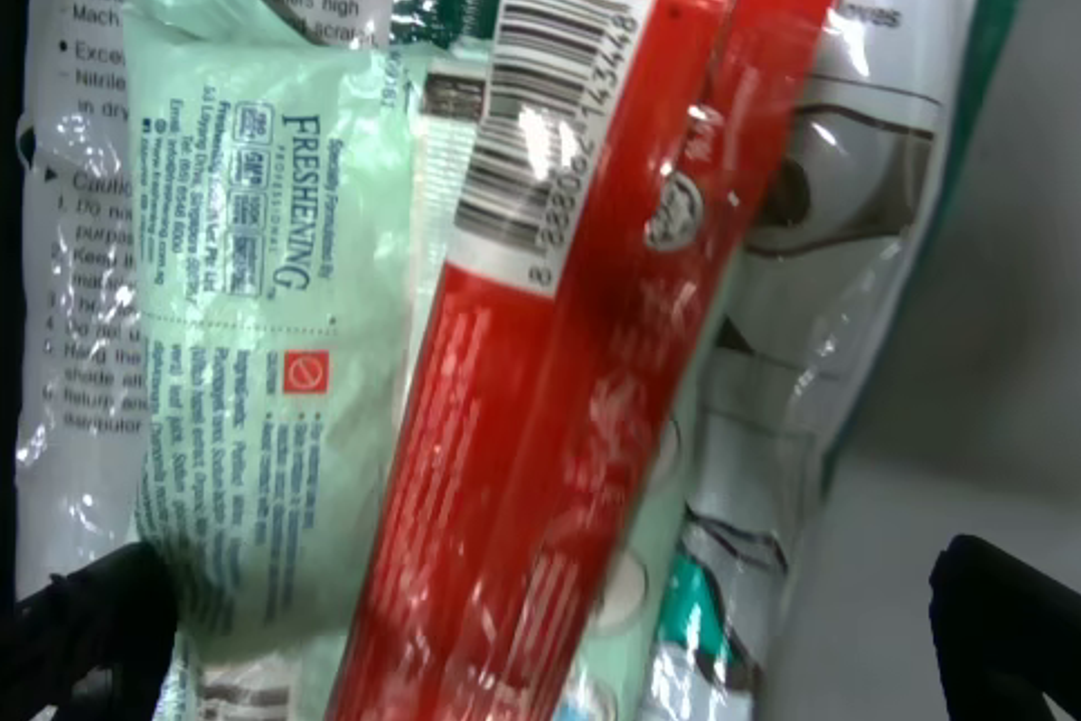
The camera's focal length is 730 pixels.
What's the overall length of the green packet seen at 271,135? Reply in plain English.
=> The span of the green packet seen at 271,135 along its longest direction is 8.2 cm.
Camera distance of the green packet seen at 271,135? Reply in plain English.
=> The green packet seen at 271,135 sits 8.2 cm from the camera.
